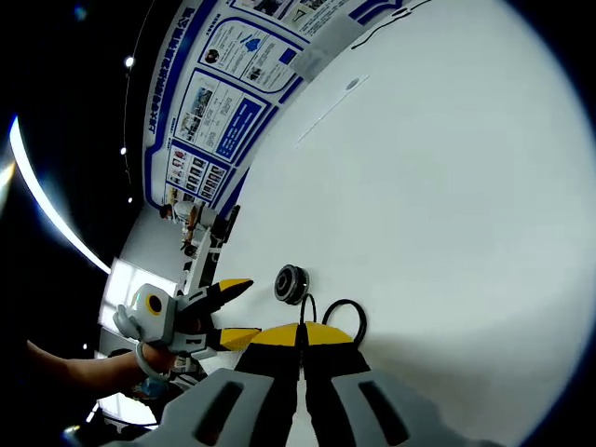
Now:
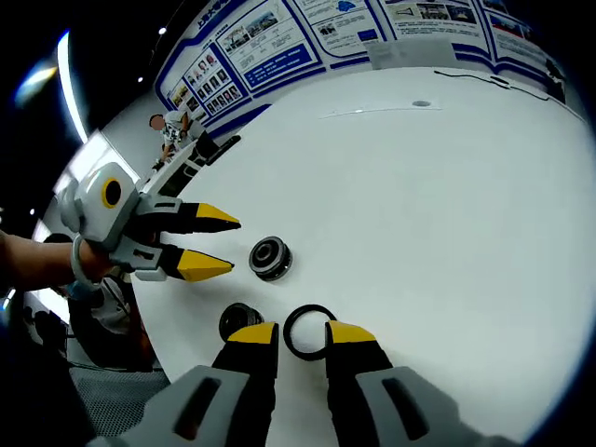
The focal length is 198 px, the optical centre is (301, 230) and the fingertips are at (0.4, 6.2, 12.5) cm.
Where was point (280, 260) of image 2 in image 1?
[296, 280]
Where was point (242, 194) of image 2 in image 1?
[257, 249]
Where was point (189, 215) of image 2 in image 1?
[216, 292]
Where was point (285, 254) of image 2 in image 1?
[299, 274]
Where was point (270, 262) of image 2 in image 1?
[289, 286]
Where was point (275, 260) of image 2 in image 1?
[291, 282]
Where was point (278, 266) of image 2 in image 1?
[297, 286]
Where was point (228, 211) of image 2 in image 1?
[241, 276]
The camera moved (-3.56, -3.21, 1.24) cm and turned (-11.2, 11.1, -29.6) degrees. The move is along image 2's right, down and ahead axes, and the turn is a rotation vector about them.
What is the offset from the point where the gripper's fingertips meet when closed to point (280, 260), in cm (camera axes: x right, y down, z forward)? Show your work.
Match in image 1: (296, 280)
Lens distortion: small
Corrected for the turn = (296, 280) rotated by (11.2, -11.1, 29.6) degrees = (244, 224)
Parallax in x = 244 - 280 = -36 px
Pixels from centre = 244 - 301 = -57 px
Depth = (focal length · move right - pixels from centre · move ahead) / parallax = (198 · (-3.56) - (-57) · 1.24) / (-36) = (-704.88 - (-70.68)) / (-36) = -634.2 / (-36) = 17.6 cm
Right of the camera = (x - centre x) · depth / focal length = (280 - 301) · 17.6 / 198 = -1.9 cm
Down from the camera = (y - centre y) · depth / focal length = (260 - 230) · 17.6 / 198 = 2.7 cm
Offset = (right, down, depth) - fingertips = (-1.9, 2.7, 17.6) - (0.4, 6.2, 12.5) = (-2.3, -3.5, 5.1) cm
If I closed now, would that point be between the fingertips? no
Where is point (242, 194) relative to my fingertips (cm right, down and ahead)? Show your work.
Match in image 1: (257, 249)
Lens distortion: too large to triangulate
Depth ≈ 33.3 cm
Right of the camera ≈ -10.4 cm
Down from the camera ≈ -6.4 cm
Offset = (right, down, depth) - fingertips = (-10.4, -6.4, 33.3) - (0.4, 6.2, 12.5) = (-10.8, -12.6, 20.8) cm
If I closed now, would that point be between the fingertips? no
